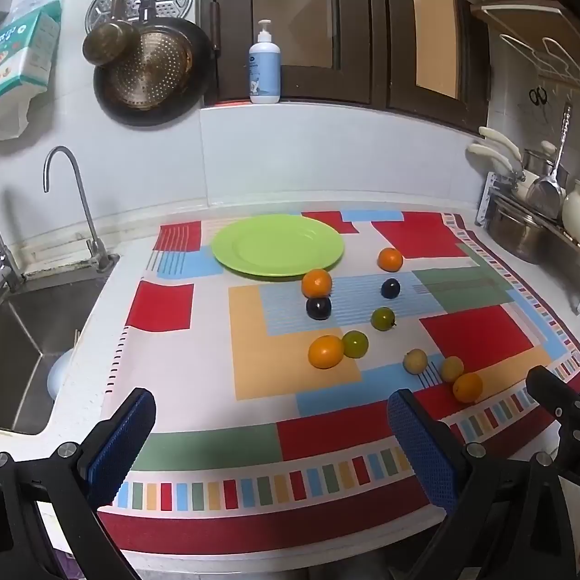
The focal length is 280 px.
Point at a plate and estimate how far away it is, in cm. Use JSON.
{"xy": [263, 244], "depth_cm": 47.5}
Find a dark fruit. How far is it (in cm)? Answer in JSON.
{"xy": [316, 306], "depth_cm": 32.5}
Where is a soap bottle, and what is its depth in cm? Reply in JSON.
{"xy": [263, 89], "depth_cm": 40.5}
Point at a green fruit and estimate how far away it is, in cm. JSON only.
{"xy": [355, 339], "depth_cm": 28.0}
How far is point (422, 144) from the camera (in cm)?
48.9
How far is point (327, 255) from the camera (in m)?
0.430
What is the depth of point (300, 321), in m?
0.335
